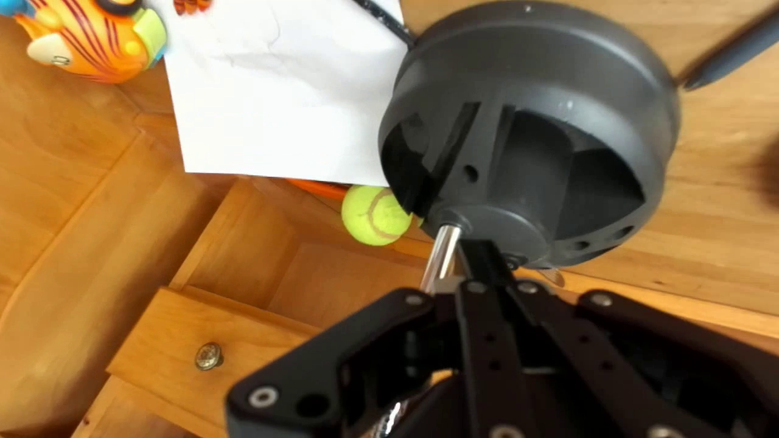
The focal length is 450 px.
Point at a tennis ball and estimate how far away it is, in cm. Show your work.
Pixel: (376, 216)
Endpoints: (349, 188), (394, 241)
Apparent size = sqrt((394 - 349)^2 + (241 - 188)^2) = 70 px
Real size ≈ 6.1 cm
Distance = focal length * real size / apparent size = 450 * 6.1 / 70 = 39.2 cm
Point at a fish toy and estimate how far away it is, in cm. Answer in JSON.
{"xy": [98, 37], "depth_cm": 30.2}
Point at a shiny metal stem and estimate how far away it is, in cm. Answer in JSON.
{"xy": [443, 253], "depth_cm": 23.8}
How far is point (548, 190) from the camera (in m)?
0.235
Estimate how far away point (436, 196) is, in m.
0.248
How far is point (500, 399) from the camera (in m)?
0.076
